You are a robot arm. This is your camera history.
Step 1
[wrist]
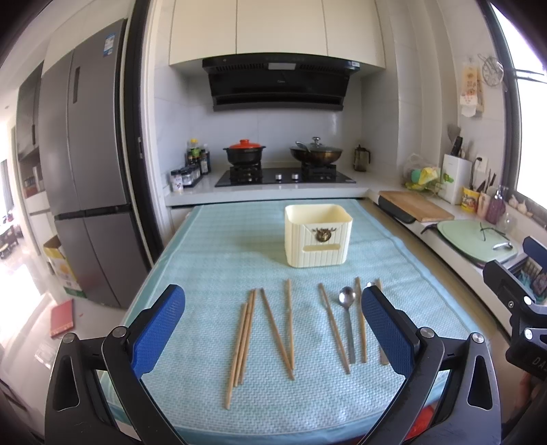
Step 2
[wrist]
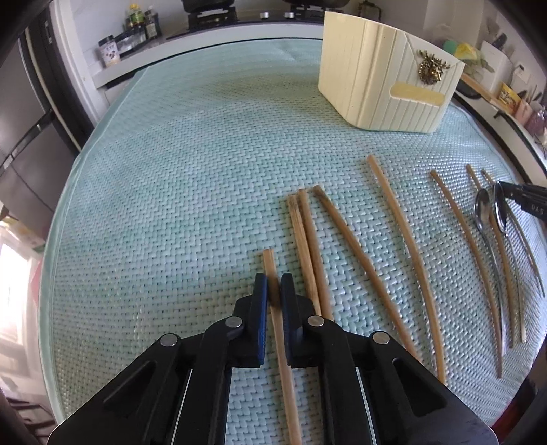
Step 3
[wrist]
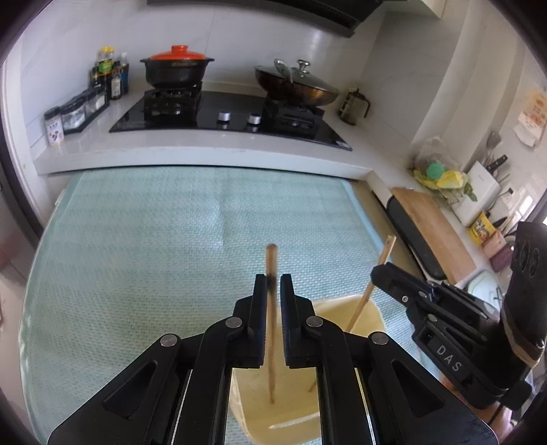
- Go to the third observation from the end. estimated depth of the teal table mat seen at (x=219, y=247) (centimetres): 64.3
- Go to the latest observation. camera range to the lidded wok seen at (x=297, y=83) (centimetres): 51.8
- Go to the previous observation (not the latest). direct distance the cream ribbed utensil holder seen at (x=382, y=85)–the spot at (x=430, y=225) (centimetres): 14.0
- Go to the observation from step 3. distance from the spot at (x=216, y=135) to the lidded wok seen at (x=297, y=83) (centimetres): 28.8
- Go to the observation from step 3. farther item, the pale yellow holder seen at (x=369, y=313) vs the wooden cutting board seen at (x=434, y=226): wooden cutting board
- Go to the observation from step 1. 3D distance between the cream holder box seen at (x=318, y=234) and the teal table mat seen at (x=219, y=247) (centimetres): 31.5
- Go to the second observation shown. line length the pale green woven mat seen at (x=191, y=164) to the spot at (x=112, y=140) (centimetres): 16.8
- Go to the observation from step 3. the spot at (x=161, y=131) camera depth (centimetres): 45.1
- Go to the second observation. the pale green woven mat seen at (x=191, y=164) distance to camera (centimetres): 18.2
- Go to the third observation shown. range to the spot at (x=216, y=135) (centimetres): 48.8
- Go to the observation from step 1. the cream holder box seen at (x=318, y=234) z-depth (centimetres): 49.3
